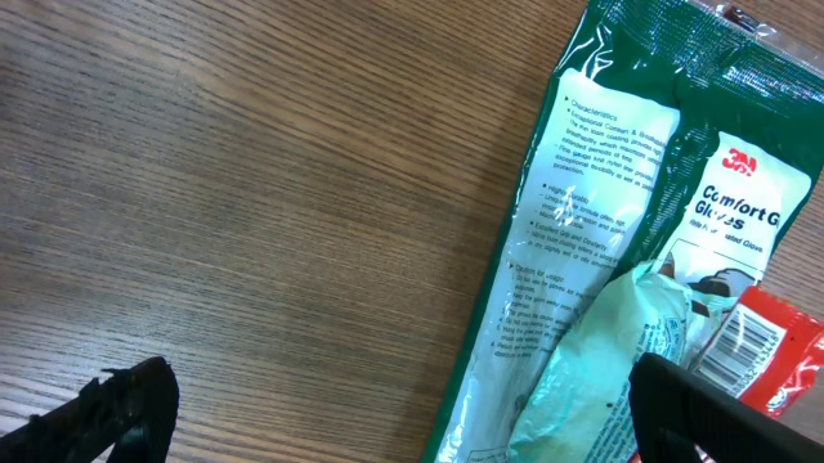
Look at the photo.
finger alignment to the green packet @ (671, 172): Right 4 in / up 1 in
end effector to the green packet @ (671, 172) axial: 4 in
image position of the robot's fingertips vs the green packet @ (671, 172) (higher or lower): Lower
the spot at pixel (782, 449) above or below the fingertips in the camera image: Below
